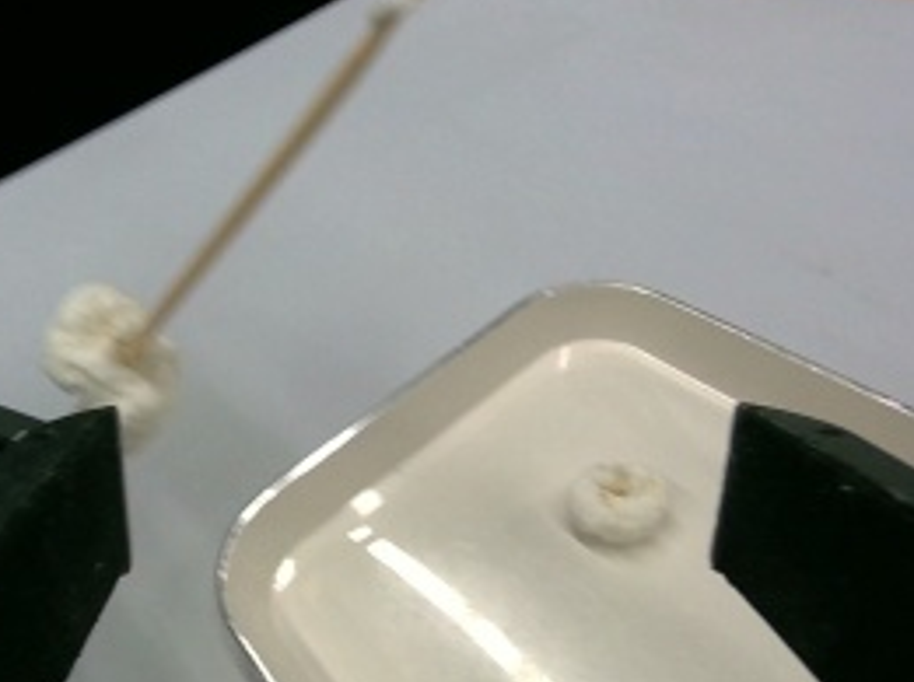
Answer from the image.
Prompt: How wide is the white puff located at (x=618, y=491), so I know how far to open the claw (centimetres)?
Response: 2.3 centimetres

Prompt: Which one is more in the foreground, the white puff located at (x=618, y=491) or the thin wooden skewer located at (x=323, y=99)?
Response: The white puff

